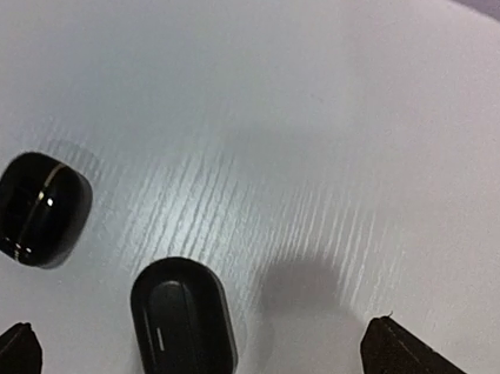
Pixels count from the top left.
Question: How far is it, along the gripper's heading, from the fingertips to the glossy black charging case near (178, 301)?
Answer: approx. 53mm

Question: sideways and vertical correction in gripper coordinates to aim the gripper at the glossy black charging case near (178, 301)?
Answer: 9mm left and 39mm down

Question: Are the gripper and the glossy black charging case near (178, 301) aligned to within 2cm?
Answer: no

